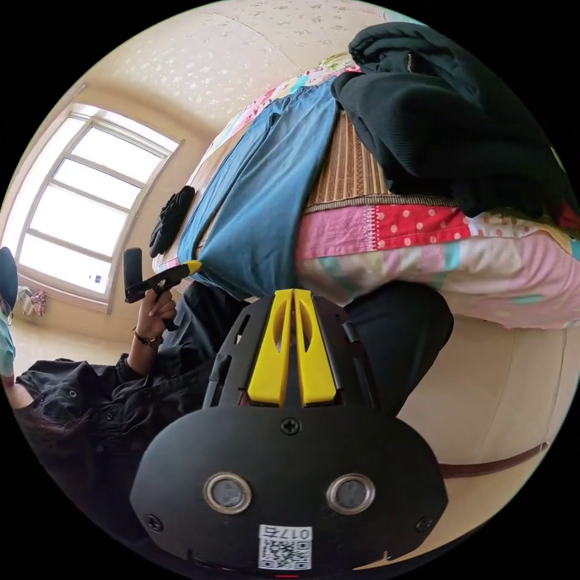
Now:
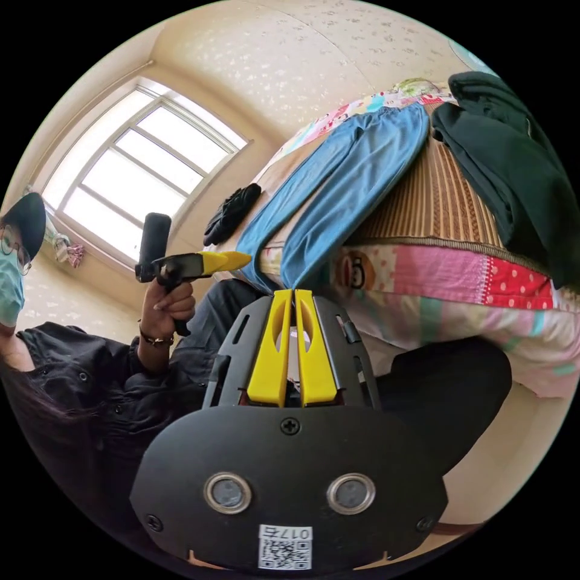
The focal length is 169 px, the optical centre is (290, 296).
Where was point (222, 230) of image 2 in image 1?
[164, 238]
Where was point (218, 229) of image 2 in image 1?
[160, 238]
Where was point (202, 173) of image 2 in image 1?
[140, 185]
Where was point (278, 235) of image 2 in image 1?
[207, 232]
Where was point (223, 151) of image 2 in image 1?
[157, 158]
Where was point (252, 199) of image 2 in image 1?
[187, 201]
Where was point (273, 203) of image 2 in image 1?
[203, 202]
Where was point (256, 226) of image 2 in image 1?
[191, 228]
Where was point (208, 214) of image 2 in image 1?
[150, 226]
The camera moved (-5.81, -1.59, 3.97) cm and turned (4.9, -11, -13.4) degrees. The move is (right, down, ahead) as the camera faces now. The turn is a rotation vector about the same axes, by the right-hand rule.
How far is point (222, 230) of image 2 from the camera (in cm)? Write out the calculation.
In image 1: (164, 238)
Lens distortion: too large to triangulate
Depth by eye ≈ 58.9 cm
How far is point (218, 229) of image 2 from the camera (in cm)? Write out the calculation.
In image 1: (160, 238)
Lens distortion: too large to triangulate
Depth by eye ≈ 58.2 cm
